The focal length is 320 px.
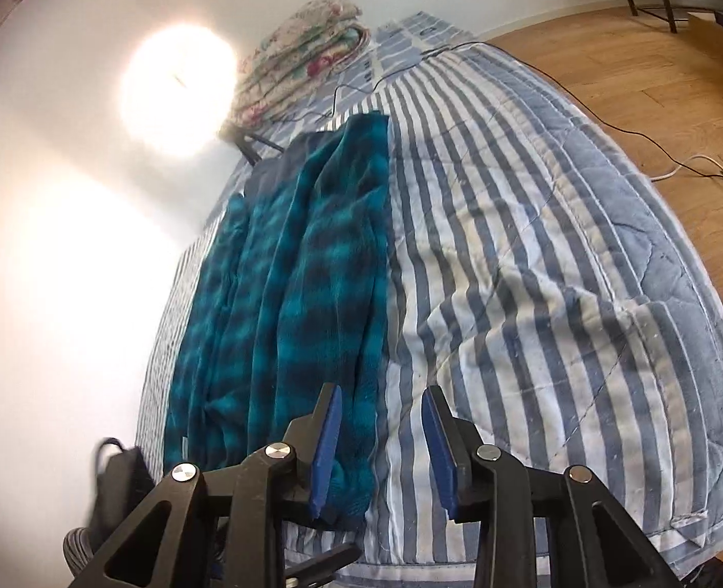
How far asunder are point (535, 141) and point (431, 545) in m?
0.341

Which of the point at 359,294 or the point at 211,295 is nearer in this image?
the point at 359,294

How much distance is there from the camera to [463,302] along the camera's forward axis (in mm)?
223

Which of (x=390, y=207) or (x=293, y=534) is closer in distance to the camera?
(x=293, y=534)

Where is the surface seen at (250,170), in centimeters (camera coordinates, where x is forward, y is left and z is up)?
(91.5, 35.6, 39.6)

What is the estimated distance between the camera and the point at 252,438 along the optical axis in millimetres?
266

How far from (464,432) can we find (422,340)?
0.147 metres

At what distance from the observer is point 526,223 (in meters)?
0.214

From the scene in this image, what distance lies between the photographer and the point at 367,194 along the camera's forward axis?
32.7 centimetres

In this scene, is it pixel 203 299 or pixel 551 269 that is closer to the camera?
pixel 551 269

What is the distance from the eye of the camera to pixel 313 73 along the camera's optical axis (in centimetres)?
100.3

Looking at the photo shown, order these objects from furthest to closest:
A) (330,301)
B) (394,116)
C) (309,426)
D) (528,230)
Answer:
(394,116), (330,301), (528,230), (309,426)

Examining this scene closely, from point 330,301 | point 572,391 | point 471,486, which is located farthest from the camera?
point 330,301

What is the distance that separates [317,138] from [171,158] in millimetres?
749

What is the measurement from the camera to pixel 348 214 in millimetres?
339

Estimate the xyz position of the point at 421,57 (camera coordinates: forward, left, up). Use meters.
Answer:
(0.568, -0.133, 0.549)

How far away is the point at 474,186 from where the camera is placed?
0.268 m

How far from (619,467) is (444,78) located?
554mm

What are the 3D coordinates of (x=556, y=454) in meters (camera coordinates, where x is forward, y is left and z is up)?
(0.133, -0.108, -0.088)

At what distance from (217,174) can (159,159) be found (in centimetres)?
26.3

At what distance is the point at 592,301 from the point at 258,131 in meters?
1.379

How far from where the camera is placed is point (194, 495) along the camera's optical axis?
0.188 ft

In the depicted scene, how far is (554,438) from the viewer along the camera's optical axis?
139 millimetres
